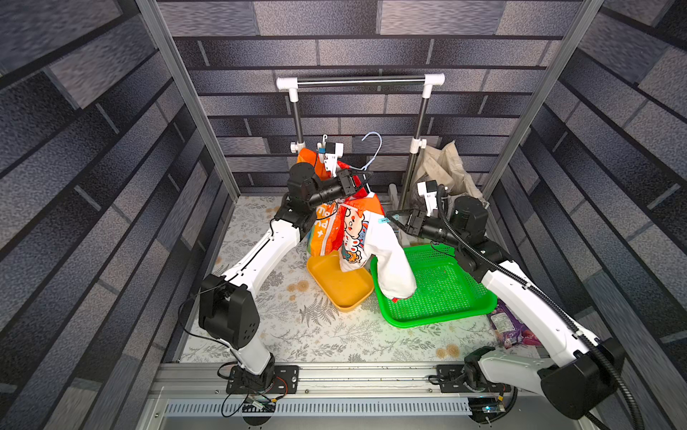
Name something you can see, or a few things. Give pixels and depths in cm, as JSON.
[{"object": "purple plastic packet", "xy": [512, 333], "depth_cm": 79.9}, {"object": "aluminium base rail", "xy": [400, 396], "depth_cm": 73.2}]
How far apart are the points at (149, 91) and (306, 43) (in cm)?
47.1
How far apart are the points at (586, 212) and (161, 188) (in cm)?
122.7
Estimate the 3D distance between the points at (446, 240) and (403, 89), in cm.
59.2
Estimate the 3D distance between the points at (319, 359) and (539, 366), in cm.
56.2
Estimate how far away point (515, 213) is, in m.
1.046
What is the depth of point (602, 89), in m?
0.685
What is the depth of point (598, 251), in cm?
69.6
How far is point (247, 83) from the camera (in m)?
0.880
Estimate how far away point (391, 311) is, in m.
0.884
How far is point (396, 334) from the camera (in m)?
0.838
